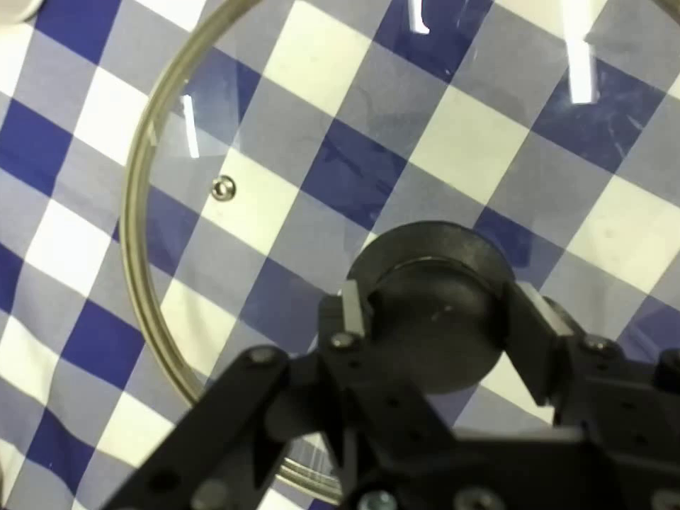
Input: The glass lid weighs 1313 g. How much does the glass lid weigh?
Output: The glass lid weighs 1313 g.
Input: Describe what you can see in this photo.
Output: A clear glass lid with a metal rim and a round black knob lies on a blue and white checkered cloth. A black gripper reaches in from the bottom of the view, with its fingers on either side of the knob. Bright light reflects off the glass.
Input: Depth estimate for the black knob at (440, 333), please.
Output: About 15.3 centimeters.
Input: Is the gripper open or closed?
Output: The gripper is partly open, with its fingers on either side of the black knob.
